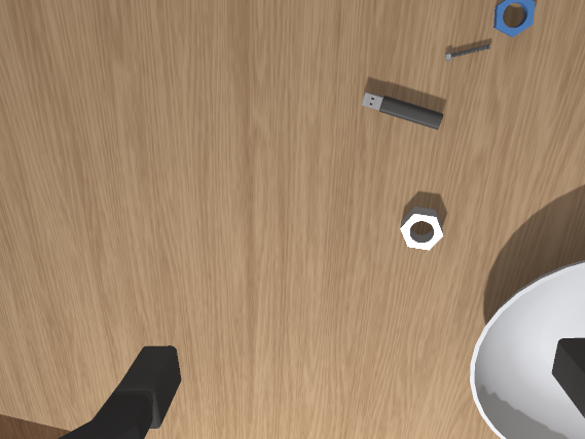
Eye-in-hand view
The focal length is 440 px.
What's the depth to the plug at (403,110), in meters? 0.269 m or so.
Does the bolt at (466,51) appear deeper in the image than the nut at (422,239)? No.
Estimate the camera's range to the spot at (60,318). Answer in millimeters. Depth: 444 mm.
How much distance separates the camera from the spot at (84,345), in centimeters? Approximately 45.2 cm.
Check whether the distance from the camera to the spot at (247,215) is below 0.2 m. No.
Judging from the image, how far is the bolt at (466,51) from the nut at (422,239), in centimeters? Best guess: 12.4 cm.
